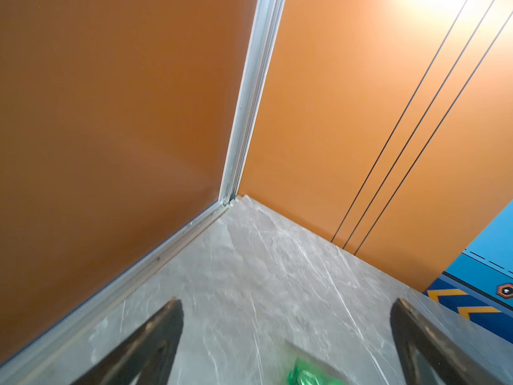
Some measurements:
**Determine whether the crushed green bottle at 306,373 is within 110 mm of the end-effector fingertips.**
No.

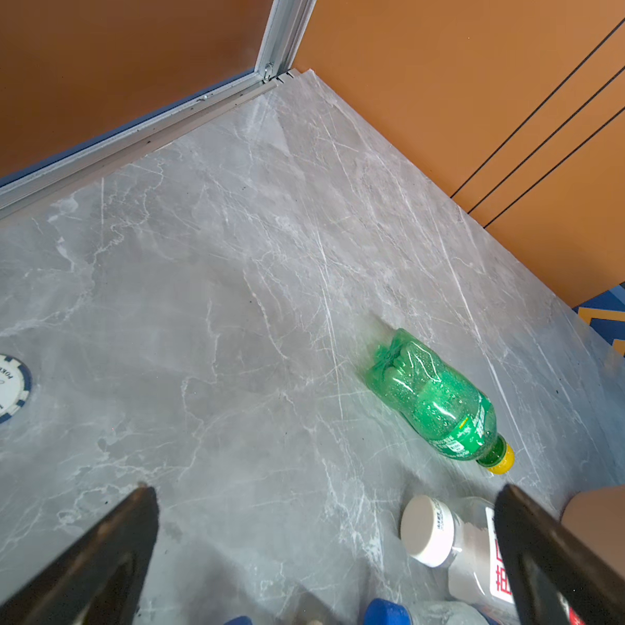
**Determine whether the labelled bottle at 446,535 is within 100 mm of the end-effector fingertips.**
No.

